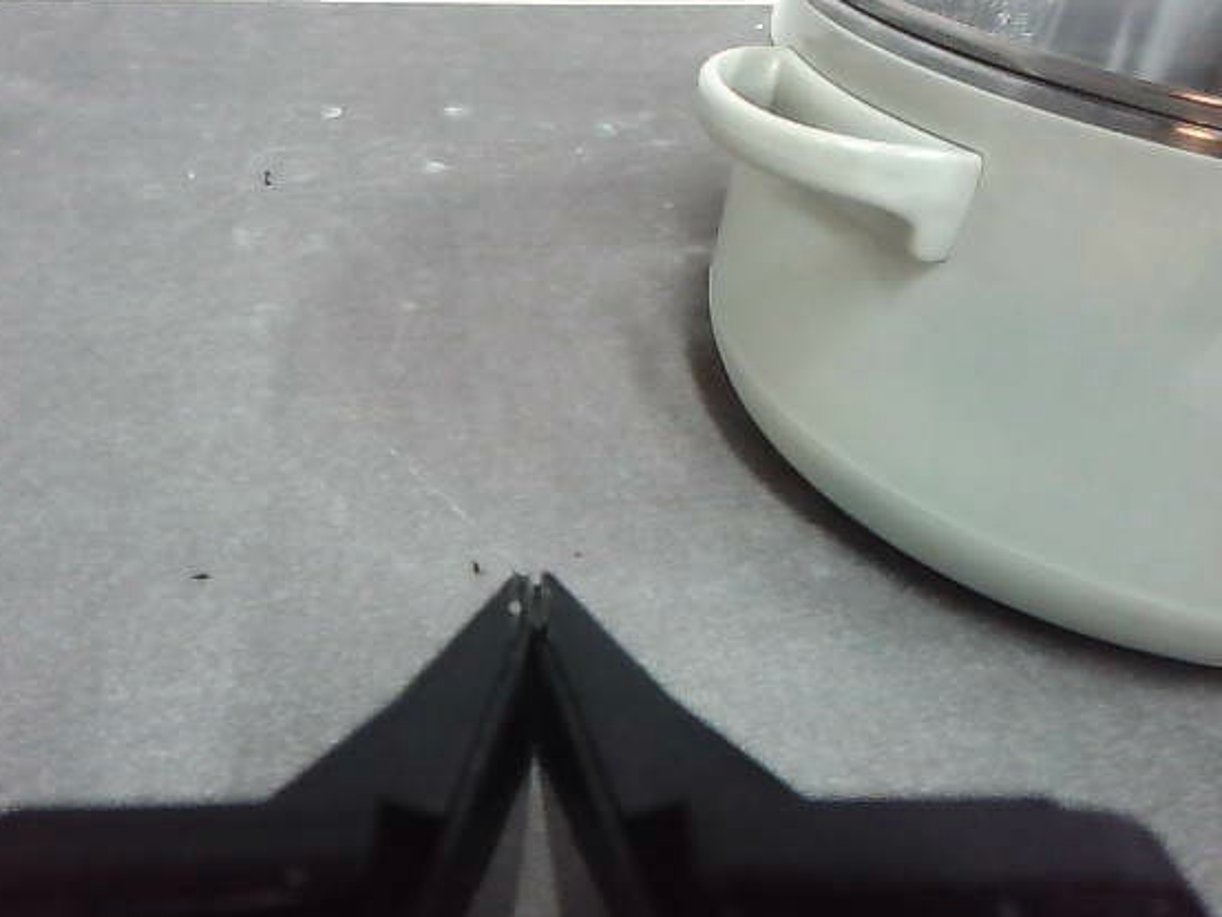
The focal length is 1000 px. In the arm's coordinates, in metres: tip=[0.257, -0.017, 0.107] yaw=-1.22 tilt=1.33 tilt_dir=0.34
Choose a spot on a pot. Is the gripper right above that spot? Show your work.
Pot: pixel (1002, 317)
Where the gripper would land: below the picture
Error right in the picture: about 0.098 m
Error up in the picture: about 0.090 m
Picture right, in the arm's axes = (cos(yaw), sin(yaw)) = (cos(-1.22), sin(-1.22)) = (0.344, -0.939)
Picture up, in the arm's axes = (-sin(yaw), cos(yaw)) = (0.939, 0.344)
Move = error right * picture right + error up * picture up = 0.098 * (0.344, -0.939) + 0.090 * (0.939, 0.344) = (0.118, -0.061) m
New position = tip + move = (0.257, -0.017) + (0.118, -0.061) = (0.375, -0.078) m
Length of the move = sqrt(0.118^2 + (-0.061)^2) = 0.133 m
Lined up (within 0.02 m)? 0.133 >= 0.02, so no
